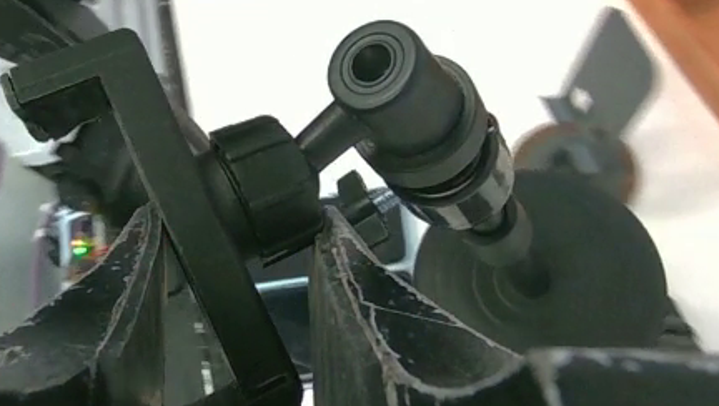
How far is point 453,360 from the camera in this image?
77 millimetres

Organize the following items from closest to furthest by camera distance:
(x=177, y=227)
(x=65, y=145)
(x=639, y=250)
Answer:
(x=177, y=227) → (x=639, y=250) → (x=65, y=145)

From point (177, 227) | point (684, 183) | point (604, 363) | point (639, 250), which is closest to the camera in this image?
point (604, 363)

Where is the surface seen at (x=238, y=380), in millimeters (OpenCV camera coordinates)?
(-21, 30, 124)

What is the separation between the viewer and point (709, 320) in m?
0.522

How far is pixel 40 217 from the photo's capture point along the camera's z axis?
676 mm

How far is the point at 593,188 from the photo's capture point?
14.27 inches

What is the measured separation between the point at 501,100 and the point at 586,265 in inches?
11.72

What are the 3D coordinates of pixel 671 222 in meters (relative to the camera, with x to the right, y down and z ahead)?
(0.220, 0.012, 0.555)

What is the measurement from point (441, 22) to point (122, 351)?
0.639 meters

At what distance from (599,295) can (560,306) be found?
0.71 inches

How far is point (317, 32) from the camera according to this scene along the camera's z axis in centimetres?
70.7

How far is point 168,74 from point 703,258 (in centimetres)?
49.7

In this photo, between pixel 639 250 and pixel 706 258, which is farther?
pixel 706 258

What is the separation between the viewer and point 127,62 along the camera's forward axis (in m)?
0.117

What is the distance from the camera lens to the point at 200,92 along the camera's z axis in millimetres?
707

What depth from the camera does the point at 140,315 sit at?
9.0 centimetres

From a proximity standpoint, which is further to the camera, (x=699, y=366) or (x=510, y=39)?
(x=510, y=39)

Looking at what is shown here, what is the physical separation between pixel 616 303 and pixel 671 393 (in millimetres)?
330

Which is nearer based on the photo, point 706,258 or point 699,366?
point 699,366

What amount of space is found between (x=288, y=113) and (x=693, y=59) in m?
0.331

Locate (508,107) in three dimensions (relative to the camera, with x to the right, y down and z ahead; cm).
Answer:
(12.2, -8.2, 62.4)

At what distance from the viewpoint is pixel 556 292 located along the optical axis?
1.169 feet
